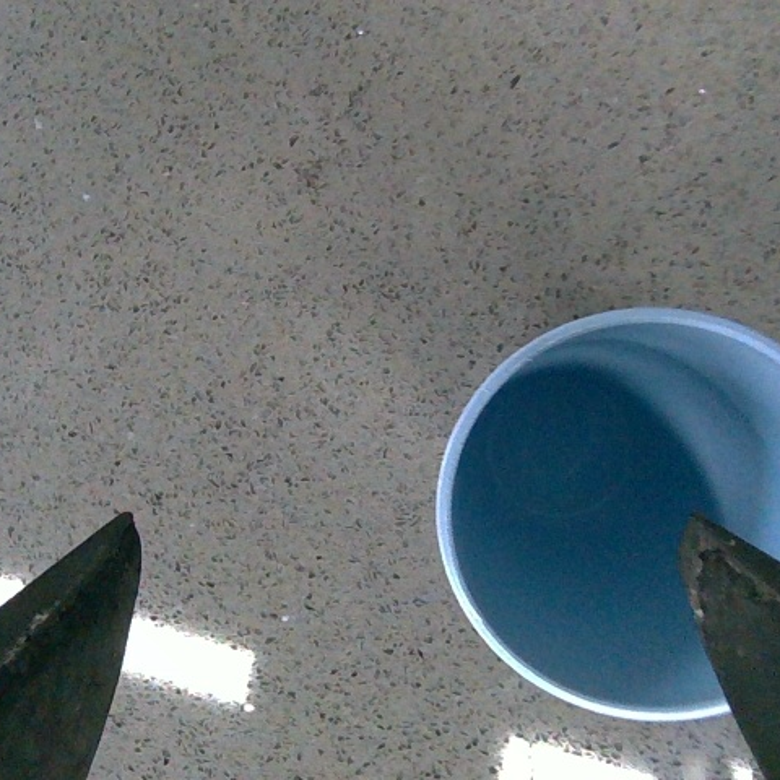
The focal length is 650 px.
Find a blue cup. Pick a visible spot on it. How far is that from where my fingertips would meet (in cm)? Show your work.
Where the fingertips would meet: at (397, 536), depth ≈ 10.2 cm
Blue cup: at (631, 421), depth ≈ 21.7 cm
Forward = object depth − fingertip depth = 21.7 − 10.2 = 11.5 cm
Right of the fingertips ≈ 8.9 cm
Down from the fingertips ≈ -1.4 cm
Distance = √(forward² + right² + down²) = √(11.5² + 8.9² + (-1.4)²) = 14.6 cm
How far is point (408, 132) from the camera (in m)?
0.234
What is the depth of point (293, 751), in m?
0.237
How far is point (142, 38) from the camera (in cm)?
25.1
